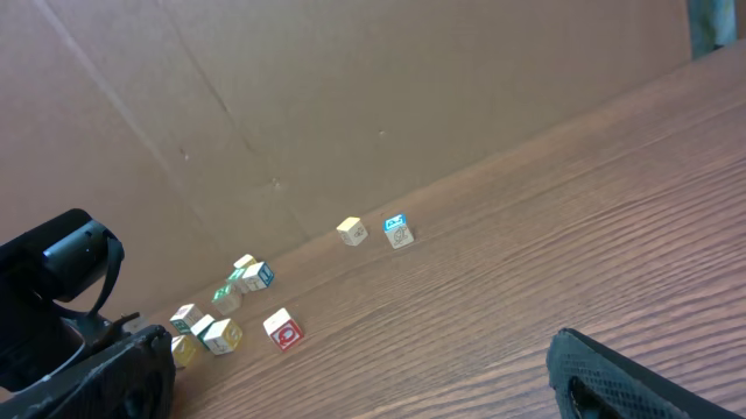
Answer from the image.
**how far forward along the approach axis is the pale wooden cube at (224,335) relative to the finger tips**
Approx. 11.3 in

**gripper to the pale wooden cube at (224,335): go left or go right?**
Left

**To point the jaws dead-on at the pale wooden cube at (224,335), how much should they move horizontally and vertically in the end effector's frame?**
7.2 in left and 10.5 in down

